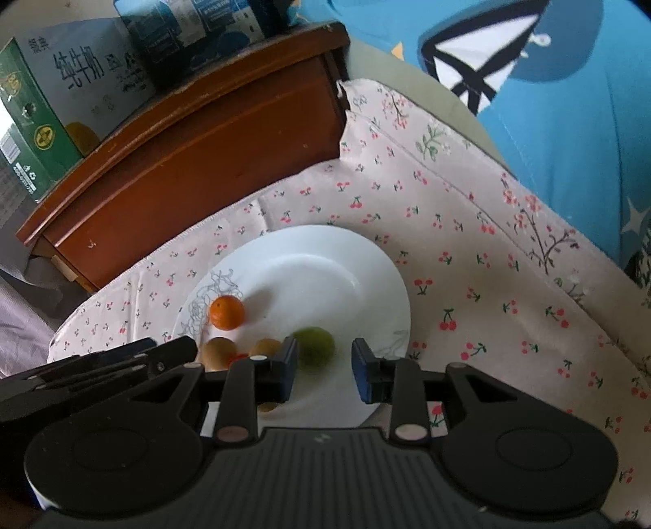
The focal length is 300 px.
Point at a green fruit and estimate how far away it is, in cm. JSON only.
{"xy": [315, 340], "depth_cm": 19.5}
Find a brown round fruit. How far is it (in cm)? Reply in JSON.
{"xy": [218, 353], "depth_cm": 21.0}
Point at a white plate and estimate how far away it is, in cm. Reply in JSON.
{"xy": [297, 278], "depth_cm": 26.3}
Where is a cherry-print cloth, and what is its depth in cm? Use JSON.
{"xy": [512, 294], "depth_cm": 18.2}
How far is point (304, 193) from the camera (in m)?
0.340
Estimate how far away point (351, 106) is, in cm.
29.7
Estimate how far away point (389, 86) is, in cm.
22.3
